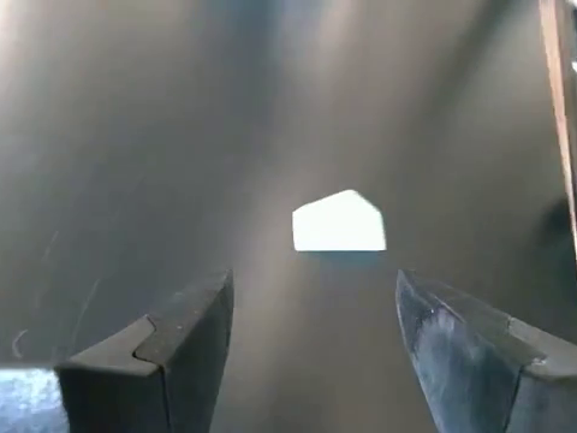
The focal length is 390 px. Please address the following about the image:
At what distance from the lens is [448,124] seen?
0.338 m

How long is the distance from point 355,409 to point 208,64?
28.2 cm

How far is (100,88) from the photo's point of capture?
0.298 meters

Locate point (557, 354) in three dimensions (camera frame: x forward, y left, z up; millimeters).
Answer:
(62, -43, -22)

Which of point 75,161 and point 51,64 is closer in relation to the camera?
point 75,161

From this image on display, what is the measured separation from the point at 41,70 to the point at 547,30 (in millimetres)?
506

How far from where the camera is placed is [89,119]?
11.17 inches

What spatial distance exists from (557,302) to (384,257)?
12.7 cm

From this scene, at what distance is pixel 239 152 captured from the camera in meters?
0.290

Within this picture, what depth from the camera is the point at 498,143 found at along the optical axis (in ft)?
1.104

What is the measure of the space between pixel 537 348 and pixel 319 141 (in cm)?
25.6

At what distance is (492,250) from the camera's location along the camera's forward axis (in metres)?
0.283

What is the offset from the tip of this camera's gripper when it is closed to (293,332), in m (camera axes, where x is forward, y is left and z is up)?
(0.124, 0.006, -0.050)

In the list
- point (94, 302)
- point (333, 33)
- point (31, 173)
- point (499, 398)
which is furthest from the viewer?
point (333, 33)

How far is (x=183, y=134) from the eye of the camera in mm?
290

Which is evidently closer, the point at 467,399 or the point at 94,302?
the point at 467,399

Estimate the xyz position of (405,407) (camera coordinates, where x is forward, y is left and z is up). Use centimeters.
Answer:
(22.3, -6.8, -11.0)

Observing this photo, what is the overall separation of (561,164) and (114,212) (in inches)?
14.27

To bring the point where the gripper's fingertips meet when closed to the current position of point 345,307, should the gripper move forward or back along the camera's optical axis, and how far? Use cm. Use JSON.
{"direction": "forward", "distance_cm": 13.6}

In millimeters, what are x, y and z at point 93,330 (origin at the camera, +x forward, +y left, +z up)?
(217, 110, -64)

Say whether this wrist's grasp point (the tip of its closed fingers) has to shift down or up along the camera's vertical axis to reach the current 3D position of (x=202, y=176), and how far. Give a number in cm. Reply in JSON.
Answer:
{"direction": "up", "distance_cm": 4.9}

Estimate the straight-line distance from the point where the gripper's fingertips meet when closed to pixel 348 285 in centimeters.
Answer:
14.9

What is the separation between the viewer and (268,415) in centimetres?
21.0

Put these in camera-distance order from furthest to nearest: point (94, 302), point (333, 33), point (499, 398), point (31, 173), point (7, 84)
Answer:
point (333, 33) > point (7, 84) > point (31, 173) > point (94, 302) > point (499, 398)

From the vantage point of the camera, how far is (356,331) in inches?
9.44

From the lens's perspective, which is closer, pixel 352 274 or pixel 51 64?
pixel 352 274

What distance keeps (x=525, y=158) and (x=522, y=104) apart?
0.218ft
